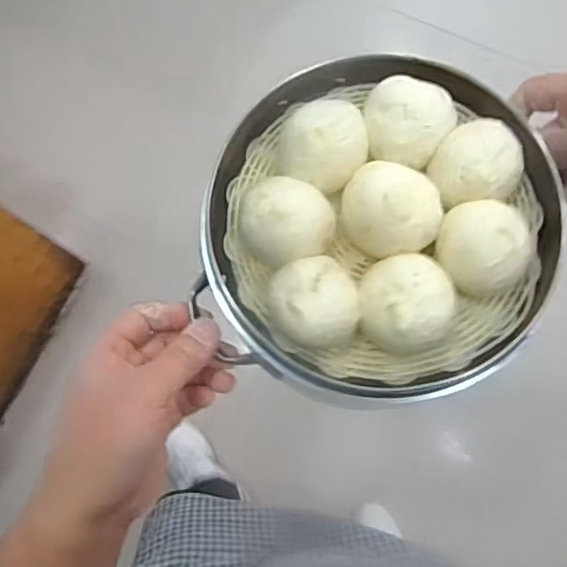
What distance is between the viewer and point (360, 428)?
1.470 m

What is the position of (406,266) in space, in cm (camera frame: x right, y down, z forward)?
(6.1, -0.9, 31.2)

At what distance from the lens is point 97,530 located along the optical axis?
0.311 metres

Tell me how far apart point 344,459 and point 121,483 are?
122.4 centimetres

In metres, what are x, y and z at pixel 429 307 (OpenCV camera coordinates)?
(0.072, 0.012, 0.313)

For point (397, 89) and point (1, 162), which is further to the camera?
point (1, 162)

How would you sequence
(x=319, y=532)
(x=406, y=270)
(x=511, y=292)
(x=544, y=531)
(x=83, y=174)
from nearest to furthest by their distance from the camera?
1. (x=406, y=270)
2. (x=511, y=292)
3. (x=319, y=532)
4. (x=544, y=531)
5. (x=83, y=174)

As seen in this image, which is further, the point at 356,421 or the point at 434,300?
the point at 356,421

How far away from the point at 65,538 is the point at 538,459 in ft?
3.946

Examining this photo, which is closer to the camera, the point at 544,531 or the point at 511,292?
the point at 511,292

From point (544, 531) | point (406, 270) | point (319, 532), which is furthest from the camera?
point (544, 531)

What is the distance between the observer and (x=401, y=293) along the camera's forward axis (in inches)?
12.17

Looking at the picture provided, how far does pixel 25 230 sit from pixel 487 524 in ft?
3.663

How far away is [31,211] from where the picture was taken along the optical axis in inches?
53.39

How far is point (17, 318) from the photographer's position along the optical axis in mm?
1216

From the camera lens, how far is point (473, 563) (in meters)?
1.360

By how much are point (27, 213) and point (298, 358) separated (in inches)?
46.23

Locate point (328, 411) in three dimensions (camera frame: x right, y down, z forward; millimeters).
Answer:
(105, 300, 1469)

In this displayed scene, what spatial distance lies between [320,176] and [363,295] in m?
0.068

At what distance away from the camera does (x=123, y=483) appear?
0.312m

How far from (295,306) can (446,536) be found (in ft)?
4.143

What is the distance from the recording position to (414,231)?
0.320 meters

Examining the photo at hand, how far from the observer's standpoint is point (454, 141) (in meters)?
0.336
